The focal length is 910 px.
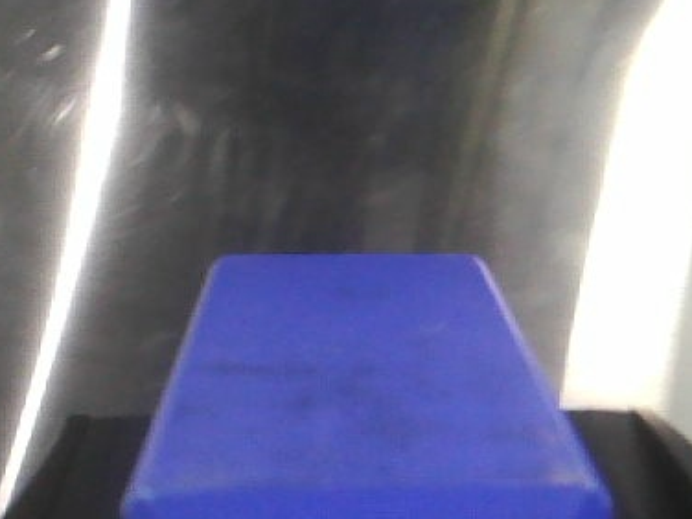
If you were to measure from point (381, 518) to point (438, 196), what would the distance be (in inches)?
7.82

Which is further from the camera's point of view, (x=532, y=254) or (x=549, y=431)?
(x=532, y=254)

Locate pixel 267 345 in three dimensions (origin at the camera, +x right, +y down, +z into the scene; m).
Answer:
(-0.008, 0.009, 0.098)

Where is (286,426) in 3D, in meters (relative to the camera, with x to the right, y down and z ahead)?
(-0.005, 0.015, 0.083)

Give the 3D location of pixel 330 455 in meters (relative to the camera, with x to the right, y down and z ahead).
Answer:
(-0.001, 0.017, 0.079)

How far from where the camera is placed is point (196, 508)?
0.241 ft

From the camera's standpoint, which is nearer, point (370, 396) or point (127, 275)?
point (370, 396)

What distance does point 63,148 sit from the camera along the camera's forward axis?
0.267 metres

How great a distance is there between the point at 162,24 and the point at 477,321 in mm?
205

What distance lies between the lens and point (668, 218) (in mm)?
268

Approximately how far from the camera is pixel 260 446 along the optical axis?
81 mm

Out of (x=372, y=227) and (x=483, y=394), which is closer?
(x=483, y=394)

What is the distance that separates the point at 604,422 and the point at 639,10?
21.3cm

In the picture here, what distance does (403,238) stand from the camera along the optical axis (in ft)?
0.864

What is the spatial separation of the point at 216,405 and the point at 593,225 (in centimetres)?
19.9

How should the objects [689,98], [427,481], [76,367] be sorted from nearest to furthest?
[427,481]
[76,367]
[689,98]

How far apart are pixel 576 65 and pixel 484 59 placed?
28mm

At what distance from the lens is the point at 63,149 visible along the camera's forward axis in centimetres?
26.7

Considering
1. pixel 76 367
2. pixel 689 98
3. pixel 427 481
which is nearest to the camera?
pixel 427 481

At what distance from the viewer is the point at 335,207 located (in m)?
0.265

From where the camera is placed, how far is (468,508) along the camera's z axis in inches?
2.90

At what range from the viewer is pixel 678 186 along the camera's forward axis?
0.270 metres

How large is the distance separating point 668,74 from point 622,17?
0.89 inches
